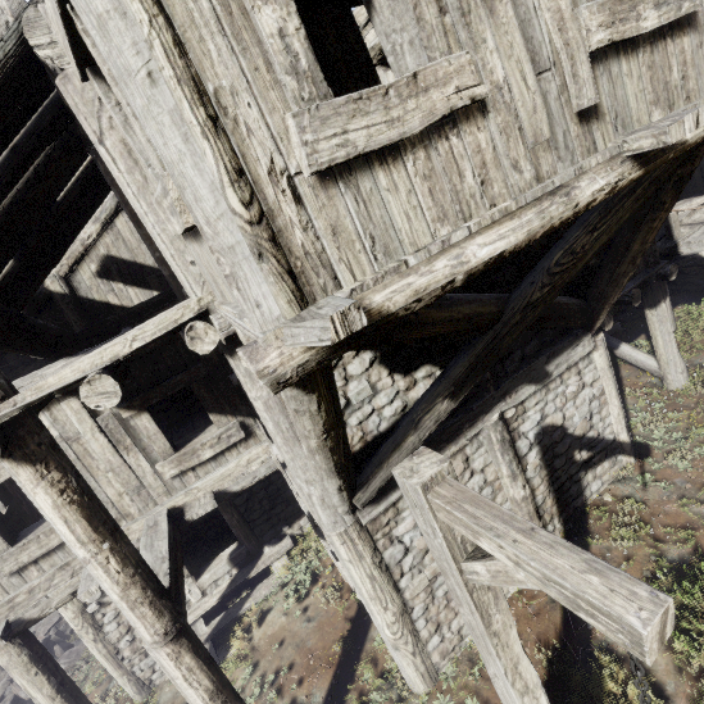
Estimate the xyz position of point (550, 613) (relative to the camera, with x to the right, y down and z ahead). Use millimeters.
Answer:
(2912, 3818, 5885)

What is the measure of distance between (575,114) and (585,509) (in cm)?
632

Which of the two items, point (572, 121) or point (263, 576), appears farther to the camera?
point (263, 576)

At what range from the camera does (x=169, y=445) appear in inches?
262

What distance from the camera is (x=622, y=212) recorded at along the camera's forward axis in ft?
12.8

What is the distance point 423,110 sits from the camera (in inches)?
96.0

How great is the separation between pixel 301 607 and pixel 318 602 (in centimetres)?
43

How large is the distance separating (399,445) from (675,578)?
4.37 metres

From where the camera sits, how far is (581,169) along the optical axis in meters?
2.91

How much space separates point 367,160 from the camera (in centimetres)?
242

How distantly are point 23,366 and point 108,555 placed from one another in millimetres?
5149

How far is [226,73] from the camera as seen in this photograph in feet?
6.81

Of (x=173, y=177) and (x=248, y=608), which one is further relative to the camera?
(x=248, y=608)

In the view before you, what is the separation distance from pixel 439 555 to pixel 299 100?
2.97 metres

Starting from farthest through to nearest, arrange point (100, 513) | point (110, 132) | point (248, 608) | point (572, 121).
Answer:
point (248, 608), point (100, 513), point (110, 132), point (572, 121)

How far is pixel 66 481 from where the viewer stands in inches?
156

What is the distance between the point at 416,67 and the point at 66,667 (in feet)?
55.0

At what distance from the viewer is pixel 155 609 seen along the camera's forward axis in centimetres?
441

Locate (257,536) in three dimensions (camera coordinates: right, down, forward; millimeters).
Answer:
(-2240, 4397, 9890)

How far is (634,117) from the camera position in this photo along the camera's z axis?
3231 mm

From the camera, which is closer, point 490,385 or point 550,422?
point 490,385

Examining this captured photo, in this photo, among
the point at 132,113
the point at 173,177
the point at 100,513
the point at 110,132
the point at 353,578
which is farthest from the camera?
the point at 353,578

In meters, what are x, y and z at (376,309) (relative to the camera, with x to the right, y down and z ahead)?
(0.15, -0.25, 2.42)
